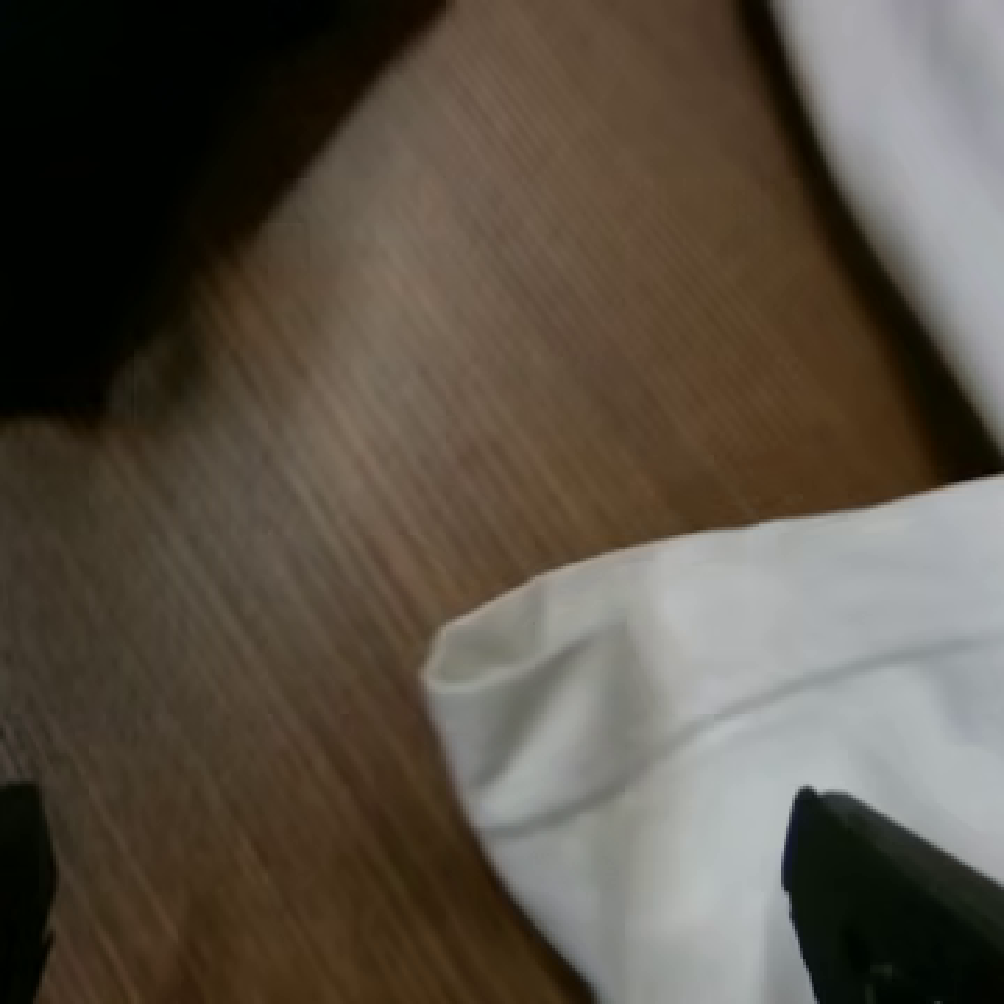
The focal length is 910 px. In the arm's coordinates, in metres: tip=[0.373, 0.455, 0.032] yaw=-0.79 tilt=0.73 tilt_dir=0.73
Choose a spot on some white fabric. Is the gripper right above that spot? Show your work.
White fabric: at (852, 653)
Going straight down, the gripper lands at: (425, 815)
Gap right in the picture: about 0.060 m
Gap up in the picture: about 0.022 m
Picture right, in the arm's axes = (cos(yaw), sin(yaw)) = (cos(-0.79), sin(-0.79)) = (0.704, -0.710)
Picture up, in the arm's axes = (-sin(yaw), cos(yaw)) = (0.710, 0.704)
Move = gap right * picture right + gap up * picture up = 0.060 * (0.704, -0.710) + 0.022 * (0.710, 0.704) = (0.058, -0.027) m
Goal = tip + move = (0.373, 0.455) + (0.058, -0.027) = (0.431, 0.428) m
Distance to move = sqrt(0.058^2 + (-0.027)^2) = 0.064 m
Lined up (within 0.02 m)? 0.064 >= 0.02, so no
